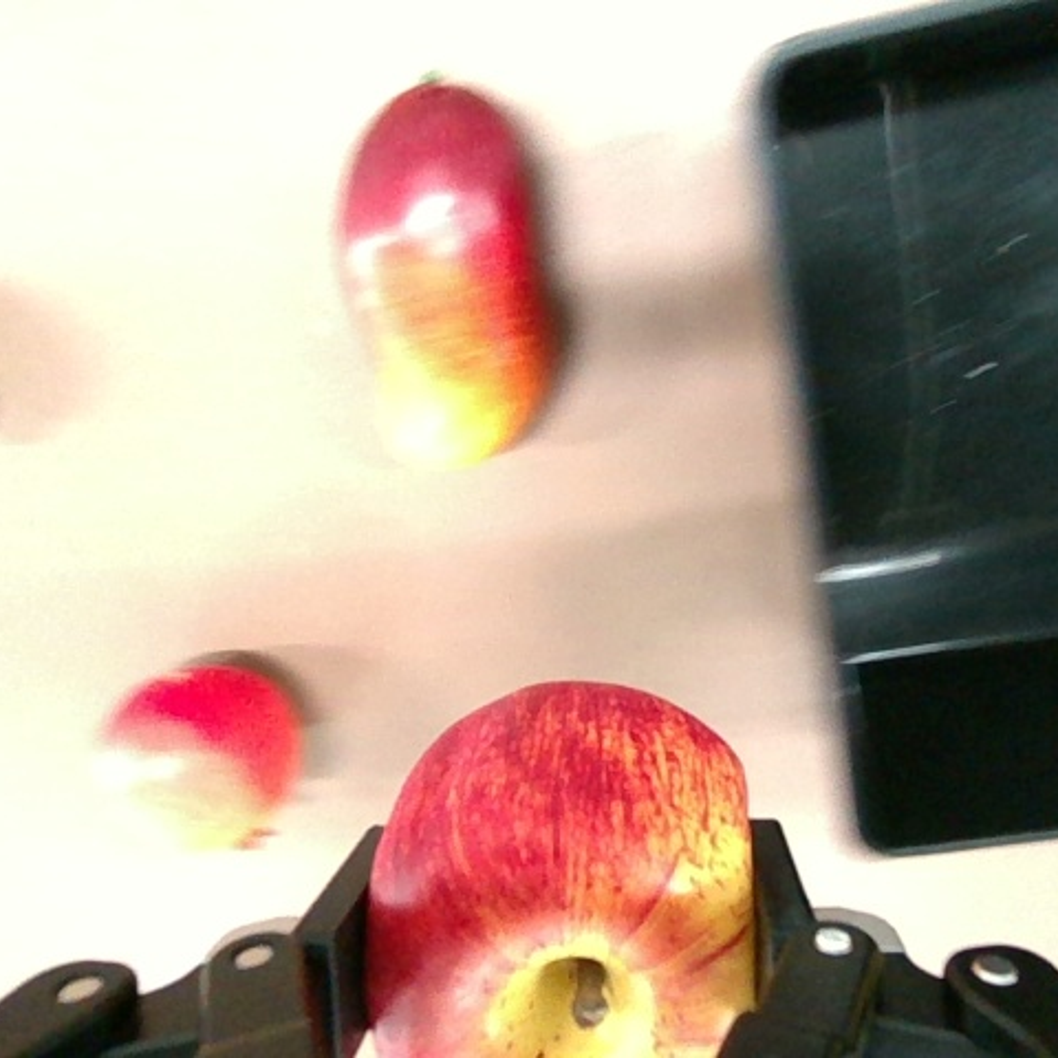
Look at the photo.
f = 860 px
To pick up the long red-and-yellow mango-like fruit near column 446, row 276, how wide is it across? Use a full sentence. To grasp the long red-and-yellow mango-like fruit near column 446, row 276, the gripper must open about 61 mm.
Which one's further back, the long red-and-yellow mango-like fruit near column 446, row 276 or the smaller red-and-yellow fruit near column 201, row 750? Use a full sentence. Measured from the camera, the farther of the long red-and-yellow mango-like fruit near column 446, row 276 and the smaller red-and-yellow fruit near column 201, row 750 is the smaller red-and-yellow fruit.
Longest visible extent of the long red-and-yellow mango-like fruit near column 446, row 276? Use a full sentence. The estimate for the length of the long red-and-yellow mango-like fruit near column 446, row 276 is 112 mm.
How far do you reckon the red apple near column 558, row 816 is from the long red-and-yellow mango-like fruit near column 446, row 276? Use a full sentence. distance from the red apple to the long red-and-yellow mango-like fruit near column 446, row 276 is roughly 177 mm
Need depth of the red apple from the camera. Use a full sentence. The camera is separated from the red apple by 126 mm.
